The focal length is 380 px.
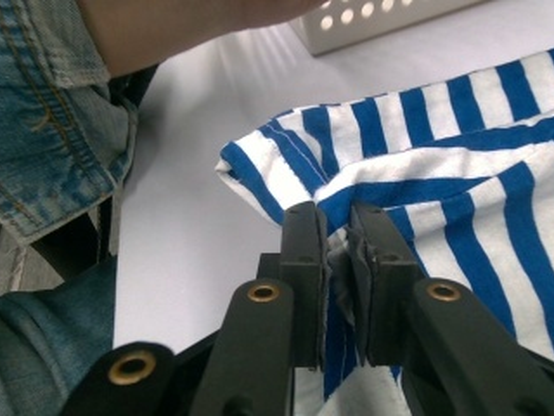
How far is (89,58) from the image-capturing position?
18.7cm

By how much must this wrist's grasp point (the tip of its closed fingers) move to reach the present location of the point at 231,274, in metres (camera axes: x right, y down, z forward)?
(-0.037, 0.024, 0.063)

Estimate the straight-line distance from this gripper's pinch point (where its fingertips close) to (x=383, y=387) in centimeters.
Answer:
6.7

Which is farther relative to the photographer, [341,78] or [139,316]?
[341,78]

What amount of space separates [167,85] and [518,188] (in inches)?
9.20

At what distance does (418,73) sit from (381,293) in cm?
19.9

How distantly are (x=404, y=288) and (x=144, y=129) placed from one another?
22.0cm

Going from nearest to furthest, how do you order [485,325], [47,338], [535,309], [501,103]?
[485,325], [535,309], [501,103], [47,338]

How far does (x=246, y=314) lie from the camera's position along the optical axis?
0.06 metres

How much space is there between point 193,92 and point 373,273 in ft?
0.74

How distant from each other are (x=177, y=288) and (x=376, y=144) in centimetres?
11.3

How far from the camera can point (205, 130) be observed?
0.24 m

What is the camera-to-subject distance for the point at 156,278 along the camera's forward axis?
182 mm

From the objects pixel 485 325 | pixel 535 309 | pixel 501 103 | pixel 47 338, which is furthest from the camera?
pixel 47 338

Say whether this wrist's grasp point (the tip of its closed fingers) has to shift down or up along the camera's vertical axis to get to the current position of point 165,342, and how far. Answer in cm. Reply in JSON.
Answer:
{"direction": "down", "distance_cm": 5.0}

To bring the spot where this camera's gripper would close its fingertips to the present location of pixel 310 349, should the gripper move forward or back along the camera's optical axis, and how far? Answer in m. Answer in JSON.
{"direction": "back", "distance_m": 0.036}

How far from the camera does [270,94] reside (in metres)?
0.25

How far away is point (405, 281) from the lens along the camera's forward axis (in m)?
0.07

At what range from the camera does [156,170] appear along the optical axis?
226 mm

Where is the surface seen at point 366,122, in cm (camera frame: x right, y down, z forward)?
(4.1, -3.9, 17.0)

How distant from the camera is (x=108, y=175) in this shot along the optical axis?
8.49 inches

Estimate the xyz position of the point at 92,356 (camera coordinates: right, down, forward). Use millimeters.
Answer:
(-110, 89, 231)

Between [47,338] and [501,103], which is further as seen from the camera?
[47,338]

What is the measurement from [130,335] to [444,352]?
147 mm

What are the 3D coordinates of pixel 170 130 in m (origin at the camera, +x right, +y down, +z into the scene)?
(-0.067, -0.049, 0.245)

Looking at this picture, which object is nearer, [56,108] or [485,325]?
[485,325]

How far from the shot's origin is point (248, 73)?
26.4 centimetres
